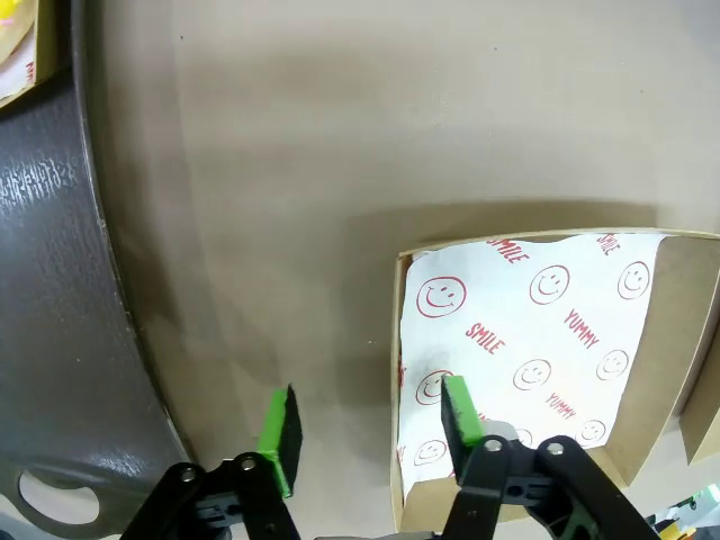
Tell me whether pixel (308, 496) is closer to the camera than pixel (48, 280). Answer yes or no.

no

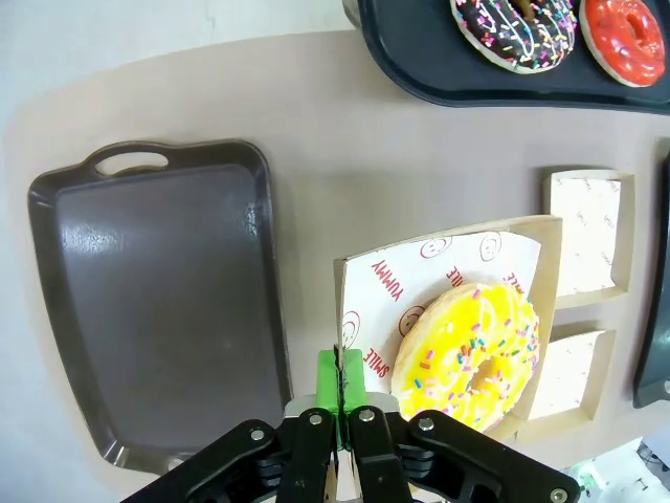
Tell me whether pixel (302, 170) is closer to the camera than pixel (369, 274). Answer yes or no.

no

